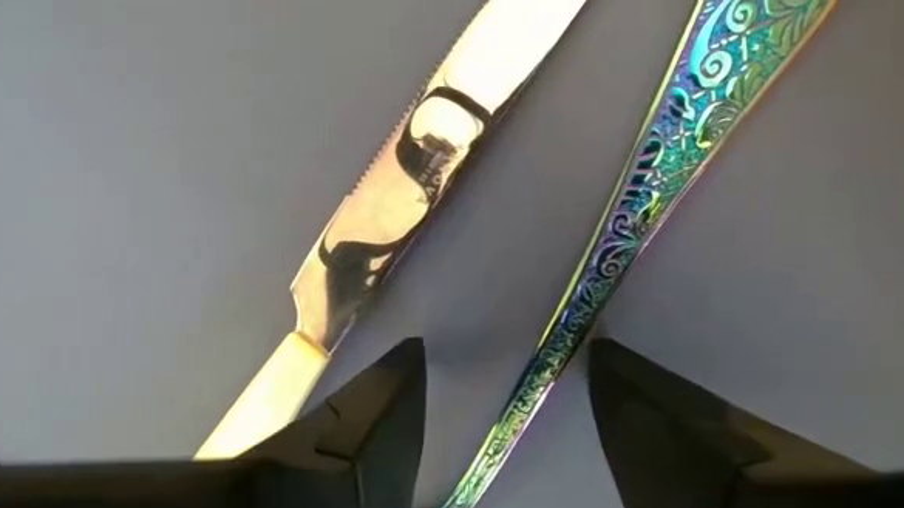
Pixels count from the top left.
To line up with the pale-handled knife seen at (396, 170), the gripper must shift left.
